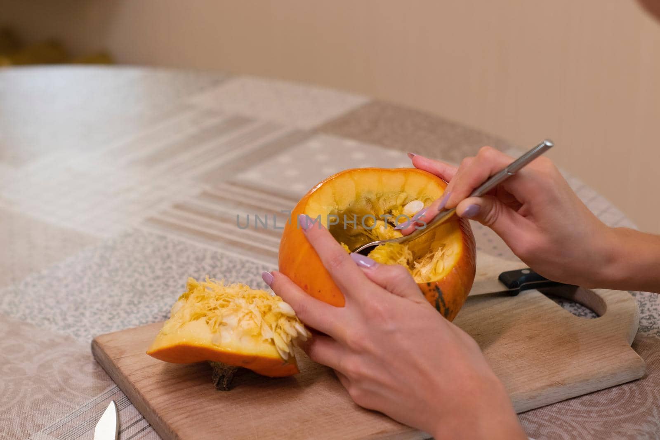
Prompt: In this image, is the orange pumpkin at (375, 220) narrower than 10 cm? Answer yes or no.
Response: No.

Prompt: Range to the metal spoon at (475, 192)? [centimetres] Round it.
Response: 75 cm from the camera.

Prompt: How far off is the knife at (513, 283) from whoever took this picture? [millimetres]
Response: Approximately 849 mm.

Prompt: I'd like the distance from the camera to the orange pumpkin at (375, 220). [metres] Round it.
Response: Roughly 0.81 m.

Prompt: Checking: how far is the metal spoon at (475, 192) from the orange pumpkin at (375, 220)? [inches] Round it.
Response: Close to 4 in.

